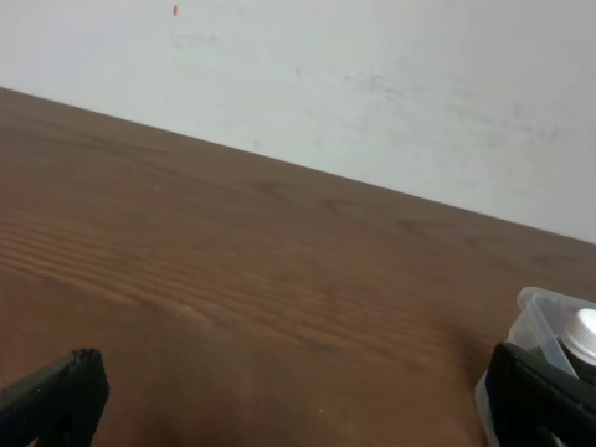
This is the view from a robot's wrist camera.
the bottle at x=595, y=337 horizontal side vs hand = Right.
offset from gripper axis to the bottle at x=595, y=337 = Right: 19 centimetres / down: 9 centimetres.
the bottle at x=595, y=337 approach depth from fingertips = 12 centimetres.
